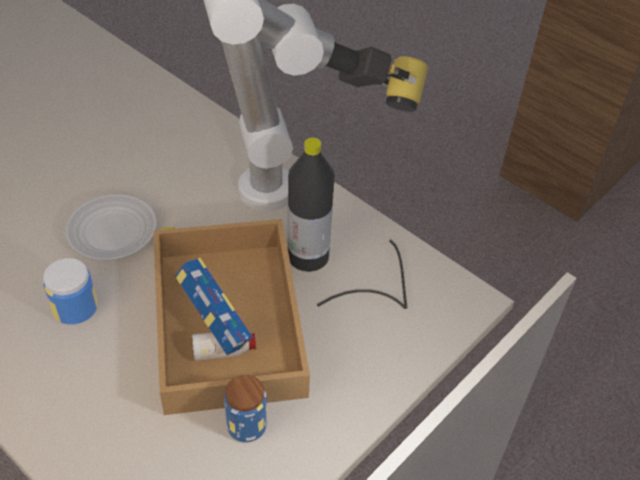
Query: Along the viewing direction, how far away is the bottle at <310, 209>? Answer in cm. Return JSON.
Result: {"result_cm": 158}
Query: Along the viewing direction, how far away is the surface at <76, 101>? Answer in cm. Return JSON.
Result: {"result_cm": 205}
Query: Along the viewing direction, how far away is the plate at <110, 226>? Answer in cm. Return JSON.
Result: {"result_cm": 177}
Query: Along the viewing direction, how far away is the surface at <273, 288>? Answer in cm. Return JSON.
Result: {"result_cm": 168}
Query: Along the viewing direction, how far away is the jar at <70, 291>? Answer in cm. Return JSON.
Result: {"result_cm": 153}
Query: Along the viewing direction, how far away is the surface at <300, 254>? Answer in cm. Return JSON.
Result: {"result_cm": 168}
